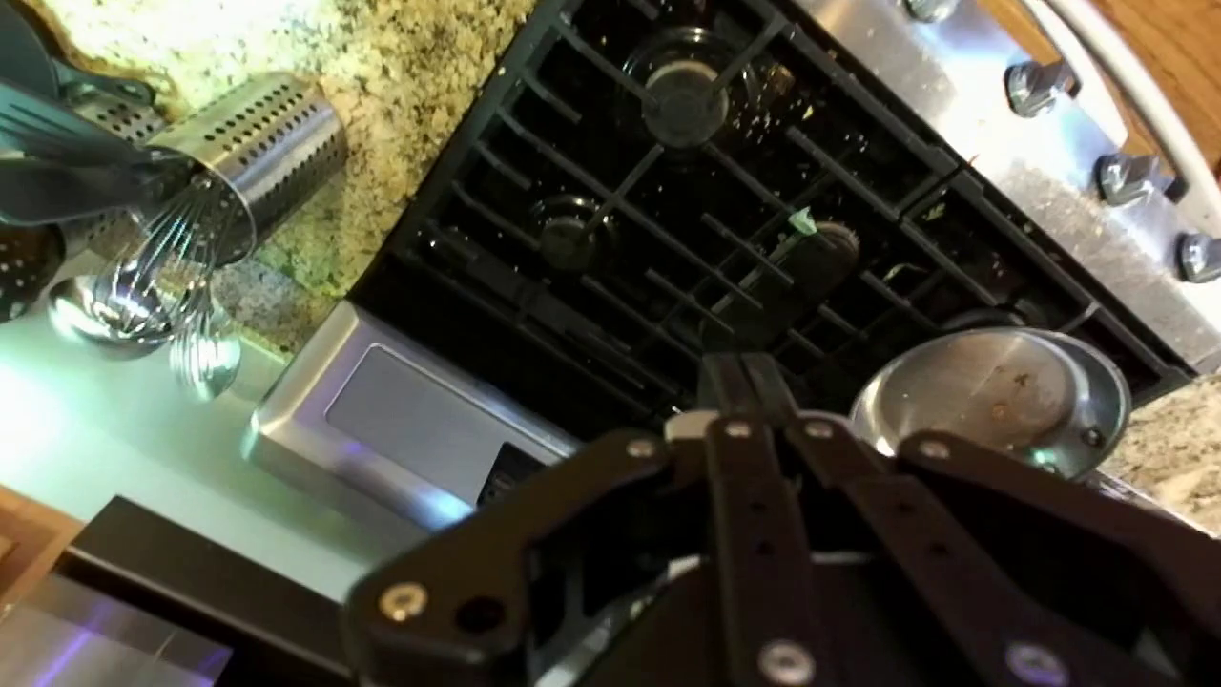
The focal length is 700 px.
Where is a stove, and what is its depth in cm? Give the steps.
Location: (744, 175)
Edge pixels: (399, 222), (1185, 222)
Apparent size = 1185 - 399 = 786 px
Actual size ≈ 79.2 cm
Depth = focal length · actual size / apparent size = 700 · 79.2 / 786 = 70.5 cm
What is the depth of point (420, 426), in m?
0.718
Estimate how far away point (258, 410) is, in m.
0.650
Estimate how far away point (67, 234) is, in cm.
63.1
